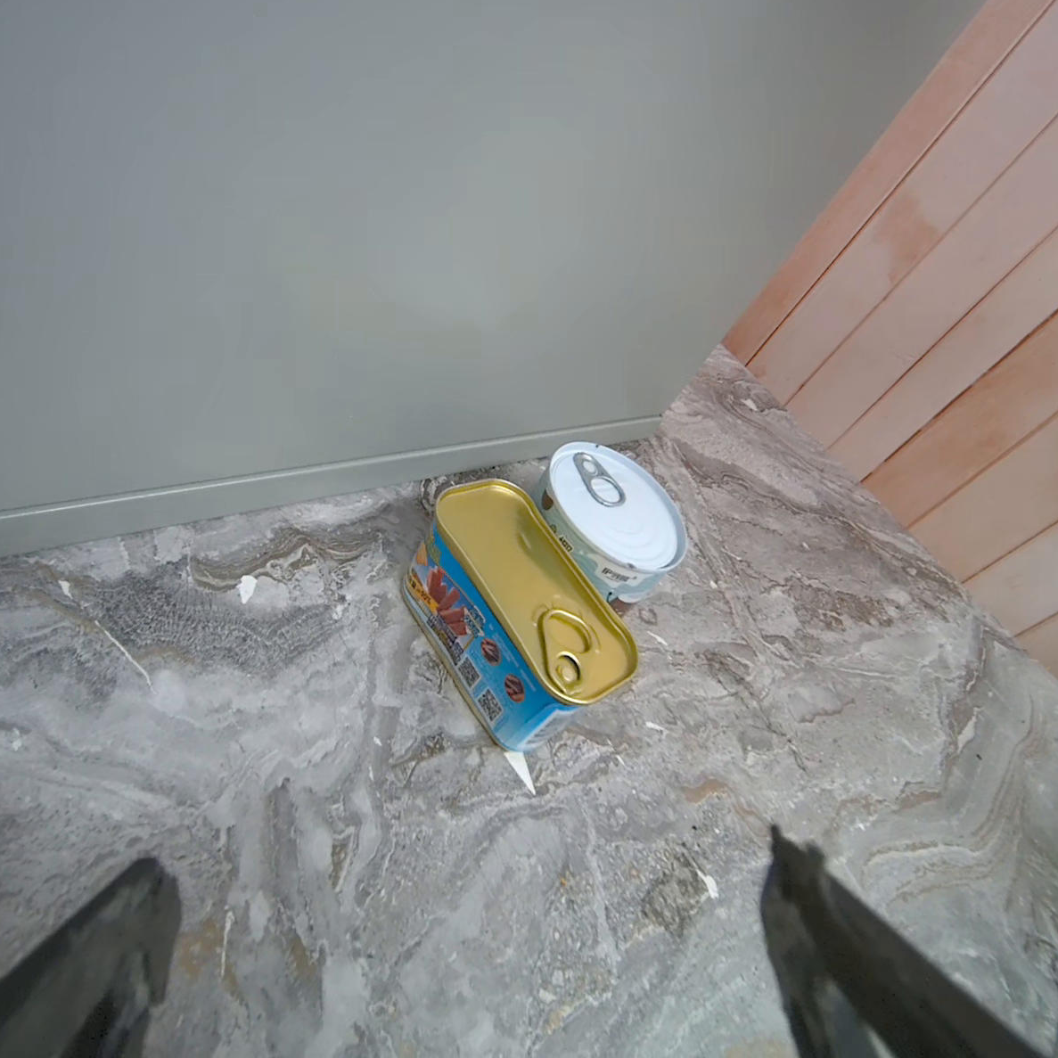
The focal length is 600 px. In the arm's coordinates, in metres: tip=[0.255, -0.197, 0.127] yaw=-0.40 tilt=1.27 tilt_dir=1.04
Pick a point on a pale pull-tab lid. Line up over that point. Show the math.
Pale pull-tab lid: at (561, 625)
Where the gripper would land: (302, 1018)
Error right in the image ≈ 0.073 m
Error up in the image ≈ 0.117 m
Image right, in the arm's axes = (cos(yaw), sin(yaw)) = (cos(-0.40), sin(-0.40)) = (0.921, -0.389)
Image up, in the arm's axes = (-sin(yaw), cos(yaw)) = (0.389, 0.921)
Move = error right × image right + error up × image up = 0.073 × (0.921, -0.389) + 0.117 × (0.389, 0.921) = (0.113, 0.079) m
Target = tip + move = (0.255, -0.197) + (0.113, 0.079) = (0.368, -0.118) m
Distance to move = √(0.113² + 0.079²) = 0.138 m
Already lined up (within 0.02 m)? 0.138 ≥ 0.02, so no
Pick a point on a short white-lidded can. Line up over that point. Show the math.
Short white-lidded can: at (615, 517)
Where the gripper would land: (302, 1018)
Error right in the image ≈ 0.102 m
Error up in the image ≈ 0.172 m
Image right, in the arm's axes = (cos(yaw), sin(yaw)) = (cos(-0.40), sin(-0.40)) = (0.921, -0.389)
Image up, in the arm's axes = (-sin(yaw), cos(yaw)) = (0.389, 0.921)
Move = error right × image right + error up × image up = 0.102 × (0.921, -0.389) + 0.172 × (0.389, 0.921) = (0.161, 0.119) m
Target = tip + move = (0.255, -0.197) + (0.161, 0.119) = (0.416, -0.078) m
Distance to move = √(0.161² + 0.119²) = 0.200 m
Already lined up (within 0.02 m)? 0.200 ≥ 0.02, so no
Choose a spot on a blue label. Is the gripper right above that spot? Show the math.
Blue label: at (520, 710)
Where the gripper would land: (302, 1018)
Error right in the image ≈ 0.064 m
Error up in the image ≈ 0.090 m
Image right, in the arm's axes = (cos(yaw), sin(yaw)) = (cos(-0.40), sin(-0.40)) = (0.921, -0.389)
Image up, in the arm's axes = (-sin(yaw), cos(yaw)) = (0.389, 0.921)
Move = error right × image right + error up × image up = 0.064 × (0.921, -0.389) + 0.090 × (0.389, 0.921) = (0.094, 0.058) m
Target = tip + move = (0.255, -0.197) + (0.094, 0.058) = (0.349, -0.139) m
Distance to move = √(0.094² + 0.058²) = 0.110 m
Lined up (within 0.02 m)? 0.110 ≥ 0.02, so no
